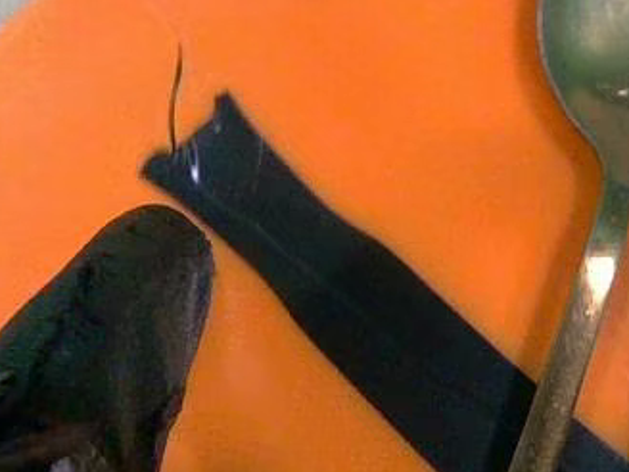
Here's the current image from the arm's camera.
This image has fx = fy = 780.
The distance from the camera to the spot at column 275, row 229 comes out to 112 millimetres.
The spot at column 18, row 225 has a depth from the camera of 118 millimetres.
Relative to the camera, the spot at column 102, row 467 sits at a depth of 72 millimetres.
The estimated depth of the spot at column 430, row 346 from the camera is 106 millimetres.
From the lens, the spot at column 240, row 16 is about 122 millimetres away.
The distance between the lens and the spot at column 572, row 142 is 104 millimetres.
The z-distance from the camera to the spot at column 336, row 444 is 102 millimetres.
